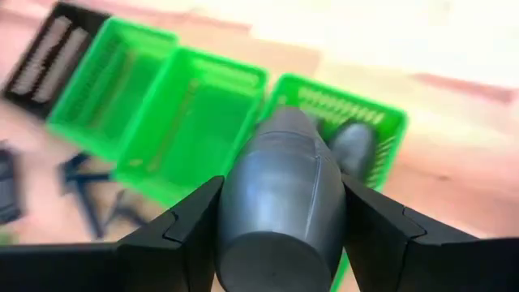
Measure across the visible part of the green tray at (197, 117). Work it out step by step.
True size ≈ 15.0 cm
Opposite edges: (154, 199), (227, 59)
Apparent size = √((227 − 154)² + (199 − 59)²) = 158 px
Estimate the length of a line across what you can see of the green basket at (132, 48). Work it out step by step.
True size ≈ 15.1 cm
Opposite edges: (78, 145), (142, 26)
Apparent size = √((142 − 78)² + (145 − 26)²) = 135 px
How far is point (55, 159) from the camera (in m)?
0.36
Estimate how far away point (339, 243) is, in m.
0.08
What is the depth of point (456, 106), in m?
0.25
